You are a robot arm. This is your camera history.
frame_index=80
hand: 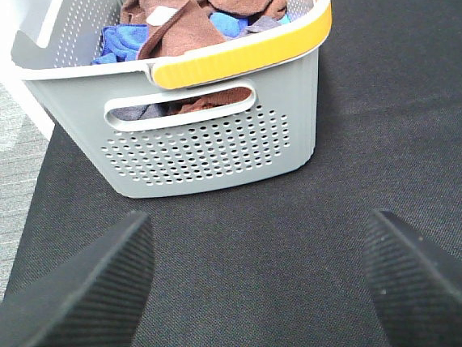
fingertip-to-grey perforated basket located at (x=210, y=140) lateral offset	left 3.8cm
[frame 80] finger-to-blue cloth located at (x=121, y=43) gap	43.1cm
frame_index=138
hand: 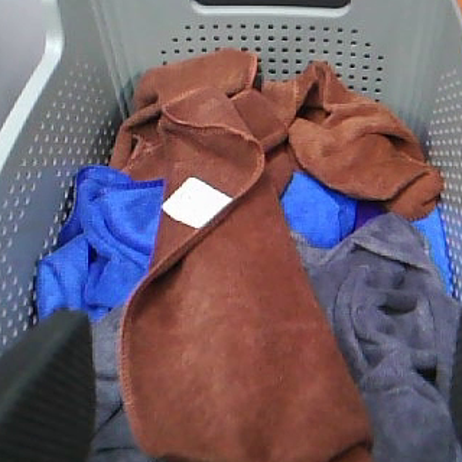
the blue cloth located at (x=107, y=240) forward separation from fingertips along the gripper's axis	29.0cm
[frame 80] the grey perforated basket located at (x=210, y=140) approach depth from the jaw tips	22.2cm
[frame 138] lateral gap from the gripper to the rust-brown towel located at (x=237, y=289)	left 1.4cm
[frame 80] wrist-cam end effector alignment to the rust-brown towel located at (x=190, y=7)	left 7.3cm / up 4.5cm
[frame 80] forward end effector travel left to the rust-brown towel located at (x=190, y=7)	39.4cm
